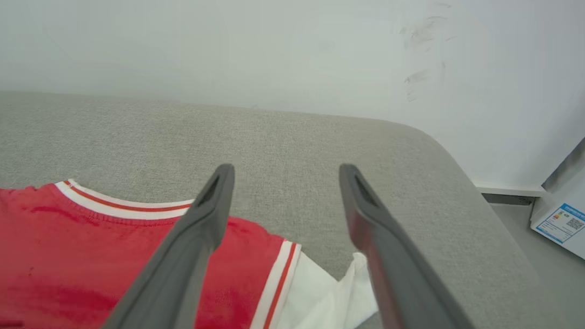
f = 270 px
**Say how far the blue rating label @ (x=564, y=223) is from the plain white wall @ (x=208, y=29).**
about 103.1 cm

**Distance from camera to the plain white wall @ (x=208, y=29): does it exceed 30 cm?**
yes

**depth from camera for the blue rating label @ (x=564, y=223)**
about 71.6 cm

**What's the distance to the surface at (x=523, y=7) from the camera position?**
about 49.7 cm

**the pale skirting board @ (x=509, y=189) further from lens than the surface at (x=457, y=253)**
yes

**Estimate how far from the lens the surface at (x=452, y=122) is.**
about 66.9 cm

